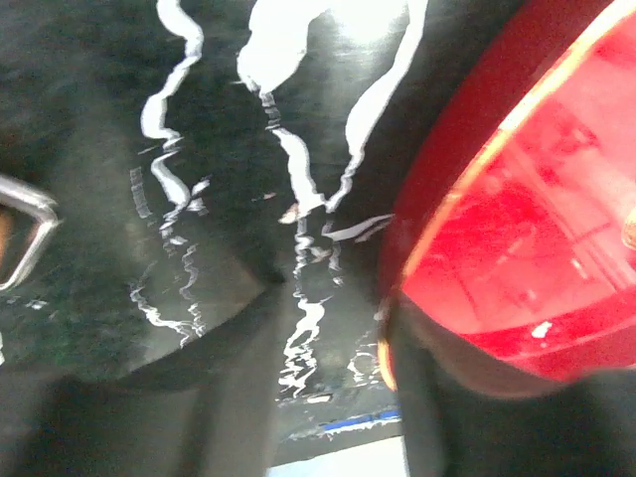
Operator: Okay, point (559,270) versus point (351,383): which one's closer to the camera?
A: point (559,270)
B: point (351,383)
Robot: A
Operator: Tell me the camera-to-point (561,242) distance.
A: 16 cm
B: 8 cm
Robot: A
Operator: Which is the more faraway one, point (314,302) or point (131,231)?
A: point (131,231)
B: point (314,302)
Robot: B
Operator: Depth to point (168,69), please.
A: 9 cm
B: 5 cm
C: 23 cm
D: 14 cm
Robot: A
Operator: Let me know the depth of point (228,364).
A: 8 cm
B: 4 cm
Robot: A
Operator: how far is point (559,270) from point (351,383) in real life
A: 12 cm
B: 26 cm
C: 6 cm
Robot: A
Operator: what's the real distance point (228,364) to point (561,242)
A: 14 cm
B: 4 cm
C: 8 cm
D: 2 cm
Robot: A
